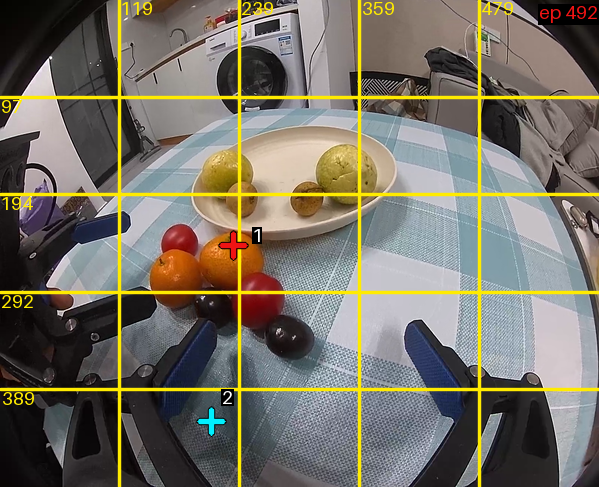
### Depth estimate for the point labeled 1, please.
13.2 cm.

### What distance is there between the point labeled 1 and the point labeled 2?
10.8 cm.

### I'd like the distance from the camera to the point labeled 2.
9.8 cm.

